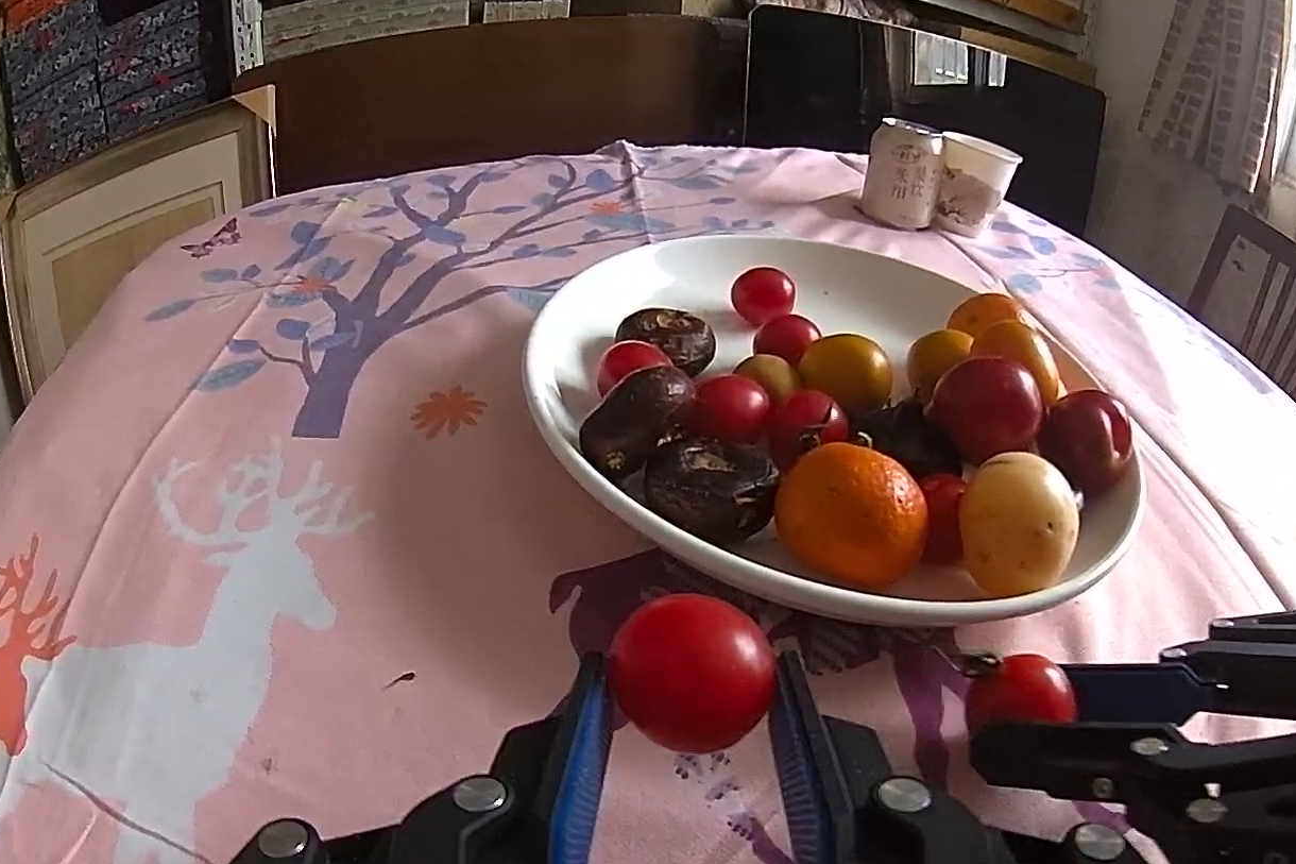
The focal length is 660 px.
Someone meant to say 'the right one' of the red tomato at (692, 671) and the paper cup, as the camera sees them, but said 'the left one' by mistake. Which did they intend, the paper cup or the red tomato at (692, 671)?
the paper cup
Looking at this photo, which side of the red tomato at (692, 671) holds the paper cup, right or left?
right
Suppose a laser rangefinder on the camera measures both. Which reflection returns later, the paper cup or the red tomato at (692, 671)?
the paper cup
